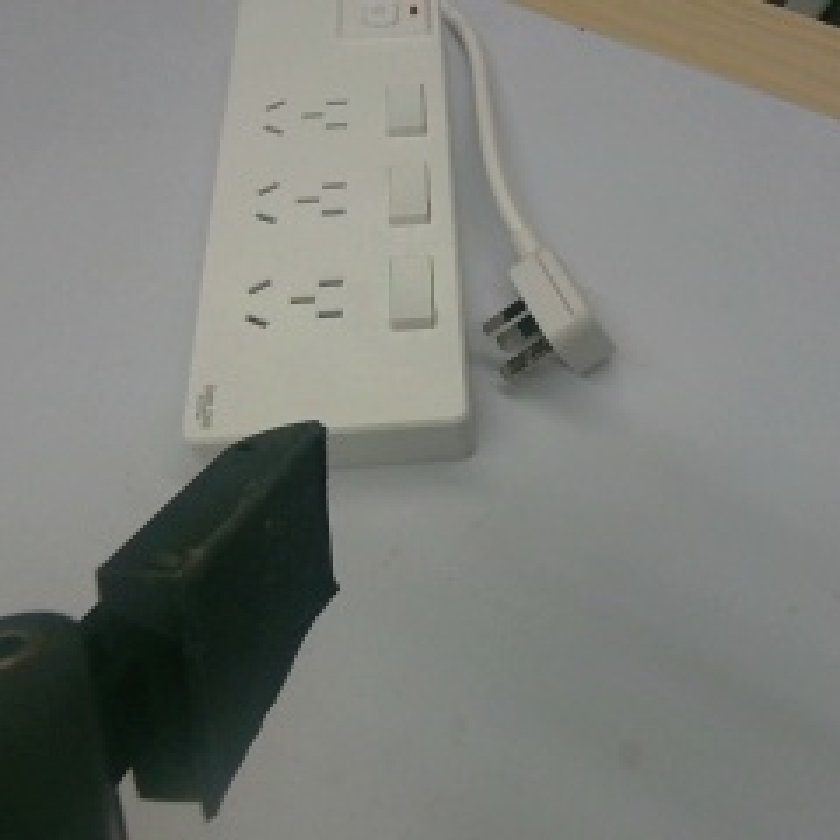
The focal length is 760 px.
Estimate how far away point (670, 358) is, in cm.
26.7
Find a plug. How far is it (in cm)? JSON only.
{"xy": [544, 327], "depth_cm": 23.8}
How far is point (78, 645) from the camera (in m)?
0.062
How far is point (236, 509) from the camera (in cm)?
7.5
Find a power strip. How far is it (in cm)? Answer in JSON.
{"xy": [327, 344], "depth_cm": 23.9}
